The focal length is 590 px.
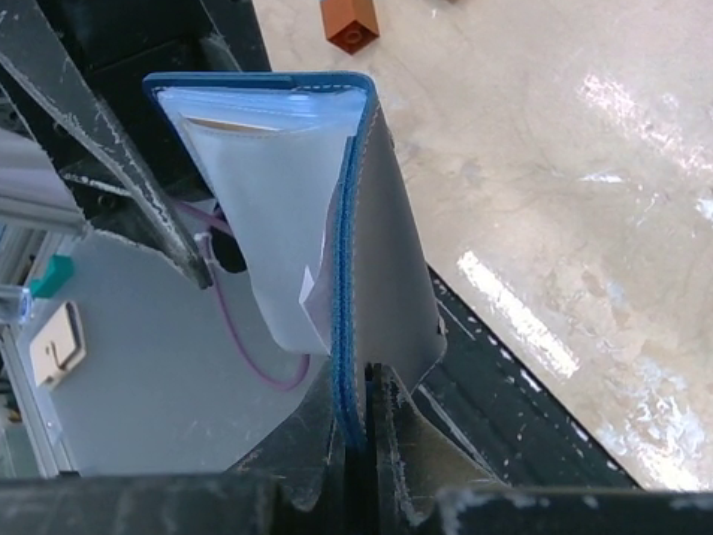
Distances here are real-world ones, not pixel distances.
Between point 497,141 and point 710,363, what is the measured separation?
19.5cm

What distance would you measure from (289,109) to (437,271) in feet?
0.98

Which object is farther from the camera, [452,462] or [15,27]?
[15,27]

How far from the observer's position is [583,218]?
1.185 ft

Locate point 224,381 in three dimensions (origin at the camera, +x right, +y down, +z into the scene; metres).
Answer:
(-0.124, 0.108, 0.552)

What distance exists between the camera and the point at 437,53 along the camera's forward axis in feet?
1.48

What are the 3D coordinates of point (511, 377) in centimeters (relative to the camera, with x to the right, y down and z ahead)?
(10.1, 7.1, 37.5)

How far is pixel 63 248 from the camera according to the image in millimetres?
800

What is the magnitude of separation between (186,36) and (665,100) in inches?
10.61

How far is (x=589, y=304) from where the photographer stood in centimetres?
35.2

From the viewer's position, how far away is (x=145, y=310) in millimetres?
654

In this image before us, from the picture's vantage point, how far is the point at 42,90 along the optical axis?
0.576 ft

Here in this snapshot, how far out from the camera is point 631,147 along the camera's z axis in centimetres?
34.8

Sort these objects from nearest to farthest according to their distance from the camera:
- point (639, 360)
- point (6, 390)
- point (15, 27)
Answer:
point (15, 27)
point (639, 360)
point (6, 390)

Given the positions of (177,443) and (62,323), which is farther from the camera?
(62,323)

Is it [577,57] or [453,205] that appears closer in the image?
[577,57]

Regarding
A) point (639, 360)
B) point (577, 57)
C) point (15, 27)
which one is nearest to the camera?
point (15, 27)

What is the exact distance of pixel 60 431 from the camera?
0.75m

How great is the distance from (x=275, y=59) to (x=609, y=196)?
0.35 meters

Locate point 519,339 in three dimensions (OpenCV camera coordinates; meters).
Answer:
(0.106, 0.047, 0.378)

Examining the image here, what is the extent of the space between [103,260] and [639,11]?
2.045 feet

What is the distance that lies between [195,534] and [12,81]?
20.0 cm

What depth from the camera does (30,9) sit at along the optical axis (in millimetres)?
177
